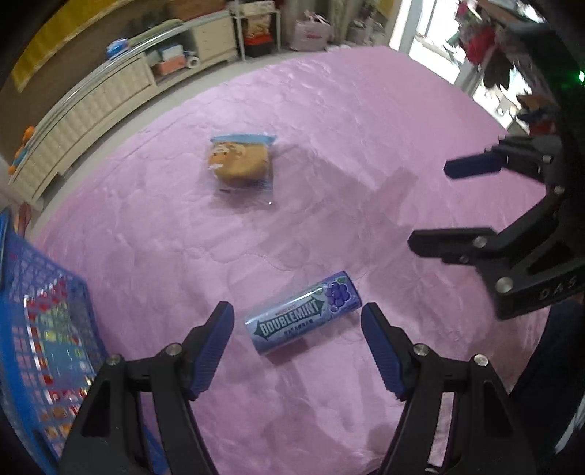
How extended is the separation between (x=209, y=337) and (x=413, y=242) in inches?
4.37

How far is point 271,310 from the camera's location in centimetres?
13.8

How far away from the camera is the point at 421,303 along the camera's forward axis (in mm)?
157

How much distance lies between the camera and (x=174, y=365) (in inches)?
2.45

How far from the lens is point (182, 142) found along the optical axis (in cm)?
21.8

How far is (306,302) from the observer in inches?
5.49

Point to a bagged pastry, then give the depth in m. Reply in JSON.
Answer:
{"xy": [241, 165], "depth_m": 0.175}

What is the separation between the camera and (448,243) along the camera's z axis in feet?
0.30

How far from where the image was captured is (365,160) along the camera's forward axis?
20.7 centimetres

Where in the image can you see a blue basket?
(33, 329)

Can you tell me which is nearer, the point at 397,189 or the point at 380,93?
the point at 397,189

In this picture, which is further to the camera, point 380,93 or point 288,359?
point 380,93

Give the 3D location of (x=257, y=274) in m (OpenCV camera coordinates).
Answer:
(-0.028, 0.023, 0.165)

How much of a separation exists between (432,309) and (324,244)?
0.11 m

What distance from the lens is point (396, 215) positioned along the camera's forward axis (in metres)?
0.18

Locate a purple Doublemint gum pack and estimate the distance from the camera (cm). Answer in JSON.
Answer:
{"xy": [303, 313], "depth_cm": 13.7}

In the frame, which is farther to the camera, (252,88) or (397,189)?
(252,88)

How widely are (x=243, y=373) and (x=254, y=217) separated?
122 millimetres

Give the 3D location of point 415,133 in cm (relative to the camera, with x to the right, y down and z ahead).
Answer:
(15.1, -14.1, 22.9)

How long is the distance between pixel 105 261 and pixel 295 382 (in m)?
0.21
